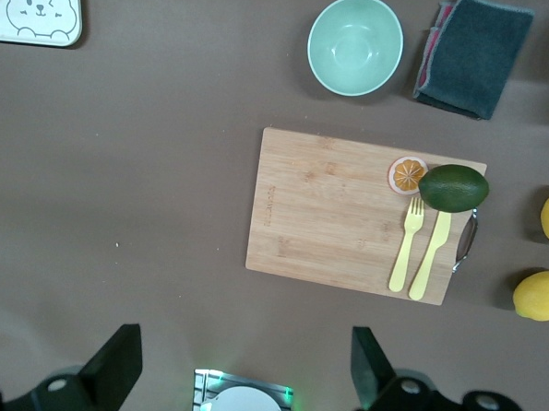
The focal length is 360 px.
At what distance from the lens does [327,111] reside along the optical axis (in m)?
0.532

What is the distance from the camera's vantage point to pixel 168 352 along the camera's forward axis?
699 mm

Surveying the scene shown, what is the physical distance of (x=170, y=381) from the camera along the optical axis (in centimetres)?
71.9

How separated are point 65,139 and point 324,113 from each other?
43.8 cm

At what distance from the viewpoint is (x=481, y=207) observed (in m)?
0.539

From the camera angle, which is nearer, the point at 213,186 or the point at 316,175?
the point at 316,175

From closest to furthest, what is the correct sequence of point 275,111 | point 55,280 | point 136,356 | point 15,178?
point 136,356 < point 275,111 < point 15,178 < point 55,280

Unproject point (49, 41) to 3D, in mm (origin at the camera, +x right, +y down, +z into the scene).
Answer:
(-354, -257, 554)

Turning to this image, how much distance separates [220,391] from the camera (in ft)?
2.328

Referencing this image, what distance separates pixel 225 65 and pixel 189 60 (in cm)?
5.7

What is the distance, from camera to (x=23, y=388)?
780 mm

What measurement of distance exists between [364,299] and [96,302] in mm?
508

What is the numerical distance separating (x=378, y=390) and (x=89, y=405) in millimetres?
86

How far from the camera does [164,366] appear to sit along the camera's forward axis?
710 mm

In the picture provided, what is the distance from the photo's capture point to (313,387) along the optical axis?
67.4cm

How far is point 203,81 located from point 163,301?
0.402m

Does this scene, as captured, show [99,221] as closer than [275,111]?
No

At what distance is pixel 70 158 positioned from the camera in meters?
0.611

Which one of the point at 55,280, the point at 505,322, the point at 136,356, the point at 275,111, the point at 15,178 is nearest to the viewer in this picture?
the point at 136,356

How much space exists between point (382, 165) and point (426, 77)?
0.131 metres

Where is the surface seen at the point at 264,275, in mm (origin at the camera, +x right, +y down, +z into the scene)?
(-18, 121, 621)

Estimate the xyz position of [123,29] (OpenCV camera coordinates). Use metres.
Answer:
(-0.231, -0.268, 0.539)

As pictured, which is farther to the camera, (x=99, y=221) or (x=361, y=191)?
(x=99, y=221)
